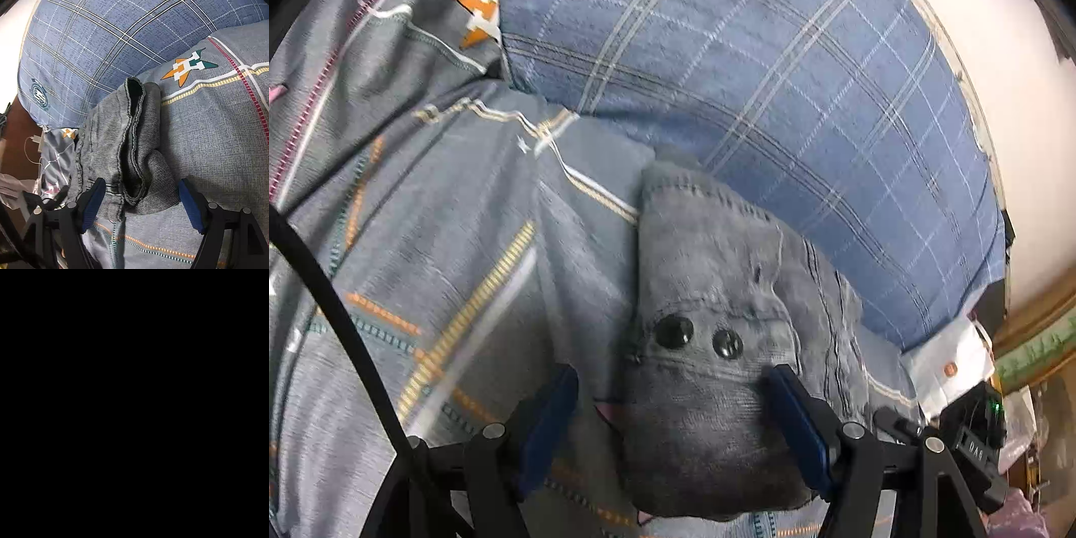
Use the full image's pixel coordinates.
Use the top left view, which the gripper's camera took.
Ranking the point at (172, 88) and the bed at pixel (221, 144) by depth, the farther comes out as the point at (172, 88).
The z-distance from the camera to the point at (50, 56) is 27 cm.
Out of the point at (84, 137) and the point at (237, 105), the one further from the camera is the point at (84, 137).
